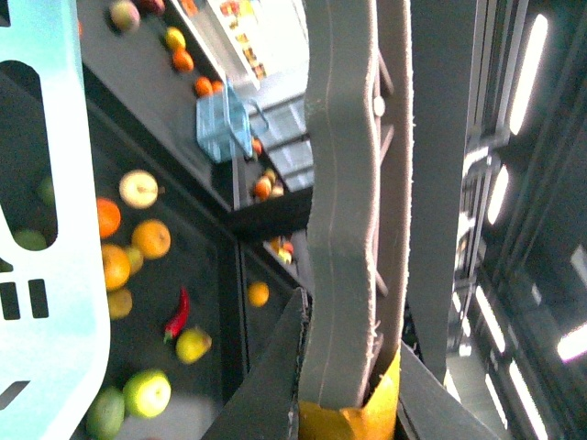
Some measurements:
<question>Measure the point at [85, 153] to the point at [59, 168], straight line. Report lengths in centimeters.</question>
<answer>1.7 centimeters.</answer>
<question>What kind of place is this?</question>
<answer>a grocery store or supermarket</answer>
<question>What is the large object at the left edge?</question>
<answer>a white plastic crate or basket</answer>
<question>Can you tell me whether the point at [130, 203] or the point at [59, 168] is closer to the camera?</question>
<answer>The point at [59, 168].</answer>
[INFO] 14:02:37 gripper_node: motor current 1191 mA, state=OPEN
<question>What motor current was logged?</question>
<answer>1191 mA</answer>
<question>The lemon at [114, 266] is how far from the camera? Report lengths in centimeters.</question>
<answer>64.0 centimeters.</answer>
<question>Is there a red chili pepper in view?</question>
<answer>Yes, there is a red chili pepper.</answer>
